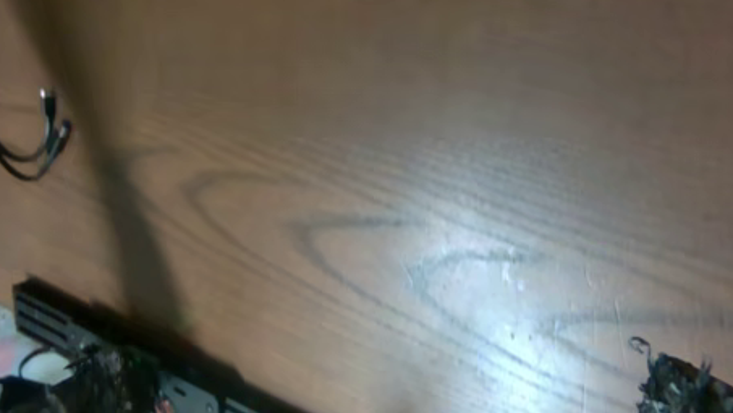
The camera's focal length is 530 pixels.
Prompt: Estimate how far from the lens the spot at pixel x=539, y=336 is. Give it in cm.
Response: 34.1 centimeters

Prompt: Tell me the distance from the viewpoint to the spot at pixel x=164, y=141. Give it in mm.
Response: 447 millimeters

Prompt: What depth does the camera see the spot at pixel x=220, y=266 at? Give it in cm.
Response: 45.4 centimeters

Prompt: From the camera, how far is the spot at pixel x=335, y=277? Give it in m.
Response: 0.403 meters

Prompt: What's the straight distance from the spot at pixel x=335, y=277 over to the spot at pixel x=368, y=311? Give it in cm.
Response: 3.6 centimeters

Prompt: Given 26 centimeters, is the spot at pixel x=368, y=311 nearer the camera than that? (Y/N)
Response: N

